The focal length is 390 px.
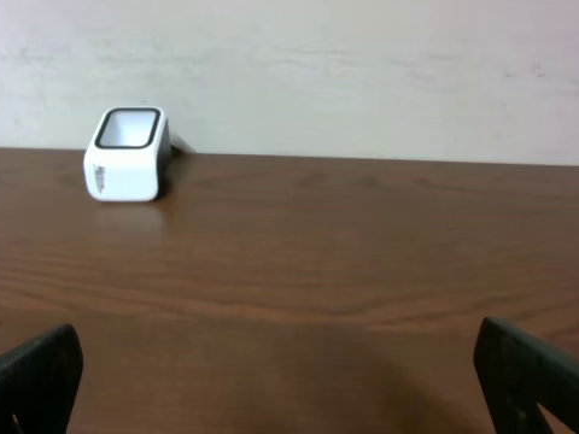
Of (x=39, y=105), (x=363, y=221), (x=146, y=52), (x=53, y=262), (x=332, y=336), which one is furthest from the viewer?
(x=39, y=105)

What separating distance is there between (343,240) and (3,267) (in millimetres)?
340

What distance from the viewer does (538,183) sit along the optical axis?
55.1 centimetres

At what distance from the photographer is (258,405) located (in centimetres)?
25.6

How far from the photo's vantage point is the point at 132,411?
0.25m

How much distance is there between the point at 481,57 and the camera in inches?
20.87

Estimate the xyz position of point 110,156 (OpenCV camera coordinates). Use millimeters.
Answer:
(-208, -71, 444)

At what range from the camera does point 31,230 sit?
416 millimetres

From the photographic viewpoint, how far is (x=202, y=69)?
21.45 inches

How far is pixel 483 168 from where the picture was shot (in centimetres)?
58.8

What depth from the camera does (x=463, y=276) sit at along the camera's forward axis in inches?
14.86

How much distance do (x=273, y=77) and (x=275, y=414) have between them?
439 mm

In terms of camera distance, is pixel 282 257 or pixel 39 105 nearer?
pixel 282 257

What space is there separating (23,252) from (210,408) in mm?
272

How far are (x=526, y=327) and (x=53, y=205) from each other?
0.51 metres

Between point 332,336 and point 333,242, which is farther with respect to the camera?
point 333,242

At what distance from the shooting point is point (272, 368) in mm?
281

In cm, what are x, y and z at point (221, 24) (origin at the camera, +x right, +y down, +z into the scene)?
(-9.1, -25.7, 51.5)

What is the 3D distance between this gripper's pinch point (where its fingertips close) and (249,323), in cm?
22.9

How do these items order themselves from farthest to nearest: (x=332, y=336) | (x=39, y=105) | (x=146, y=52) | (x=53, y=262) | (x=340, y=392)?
(x=39, y=105) > (x=146, y=52) > (x=53, y=262) > (x=332, y=336) > (x=340, y=392)

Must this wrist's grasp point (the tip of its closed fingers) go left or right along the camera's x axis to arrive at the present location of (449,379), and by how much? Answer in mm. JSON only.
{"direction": "right", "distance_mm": 117}

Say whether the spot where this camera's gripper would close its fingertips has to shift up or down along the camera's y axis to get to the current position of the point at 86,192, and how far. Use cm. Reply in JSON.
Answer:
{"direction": "up", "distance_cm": 6.7}

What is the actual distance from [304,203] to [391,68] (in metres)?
0.23

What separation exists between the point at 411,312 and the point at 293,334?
0.340 feet

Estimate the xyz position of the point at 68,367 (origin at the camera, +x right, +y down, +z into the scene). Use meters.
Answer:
(-0.049, 0.034, 0.085)

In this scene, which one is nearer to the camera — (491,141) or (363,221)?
(363,221)

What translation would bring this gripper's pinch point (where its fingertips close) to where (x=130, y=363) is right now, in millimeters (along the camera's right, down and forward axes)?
(-111, 72, 184)
